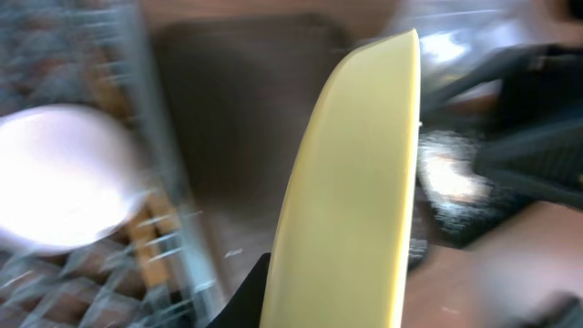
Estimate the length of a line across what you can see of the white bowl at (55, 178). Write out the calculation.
Physical size ~ 11.2 cm
Edge pixels: (74, 107), (74, 248)
Size in the image = 248 - 107 = 141 px
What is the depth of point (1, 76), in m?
0.284
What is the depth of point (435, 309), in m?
0.413
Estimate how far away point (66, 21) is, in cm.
31.8
